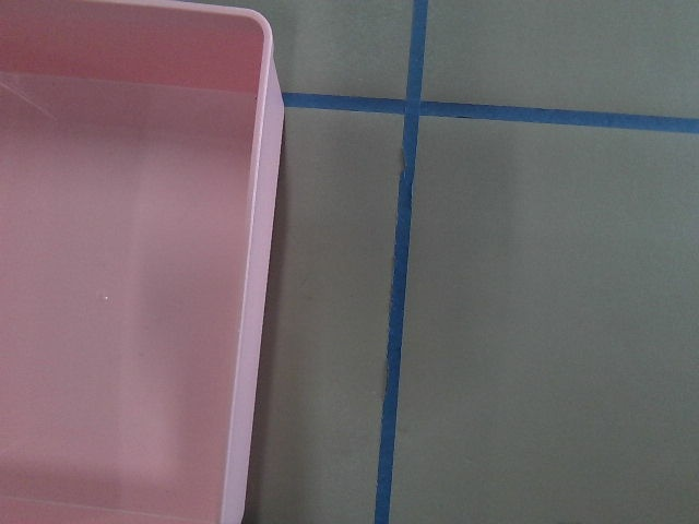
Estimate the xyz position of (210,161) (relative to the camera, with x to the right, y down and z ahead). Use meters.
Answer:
(-0.100, -0.071, 0.358)

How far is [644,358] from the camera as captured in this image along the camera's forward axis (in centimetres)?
35.4

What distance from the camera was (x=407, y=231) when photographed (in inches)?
14.10

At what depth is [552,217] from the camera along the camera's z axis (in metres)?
0.36

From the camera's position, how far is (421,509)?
356mm

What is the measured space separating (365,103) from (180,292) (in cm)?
18.8

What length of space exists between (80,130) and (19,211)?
7.3 centimetres

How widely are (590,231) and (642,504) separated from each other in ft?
0.64

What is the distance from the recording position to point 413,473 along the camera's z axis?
1.170 feet

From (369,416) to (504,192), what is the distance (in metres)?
0.18

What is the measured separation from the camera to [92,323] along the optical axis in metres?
0.36

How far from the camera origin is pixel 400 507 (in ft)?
1.17

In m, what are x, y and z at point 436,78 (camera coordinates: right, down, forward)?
(0.061, -0.130, 0.358)

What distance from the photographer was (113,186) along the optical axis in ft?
1.18

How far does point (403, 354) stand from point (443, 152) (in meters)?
0.15

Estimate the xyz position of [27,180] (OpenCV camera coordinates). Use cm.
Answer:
(-23.2, -5.7, 36.1)

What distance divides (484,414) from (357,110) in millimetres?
233

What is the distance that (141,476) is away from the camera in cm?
35.8
